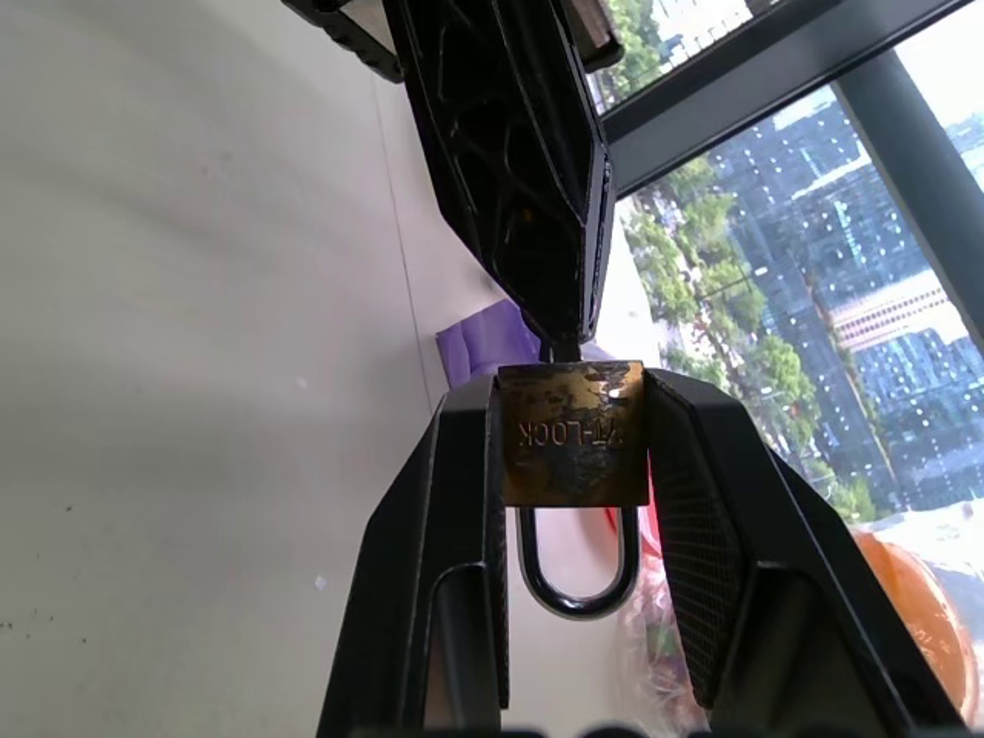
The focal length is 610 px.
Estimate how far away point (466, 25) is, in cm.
9.4
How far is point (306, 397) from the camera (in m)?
0.283
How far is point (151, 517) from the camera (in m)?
0.199
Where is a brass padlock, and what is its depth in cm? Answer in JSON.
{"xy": [572, 415], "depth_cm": 9.6}
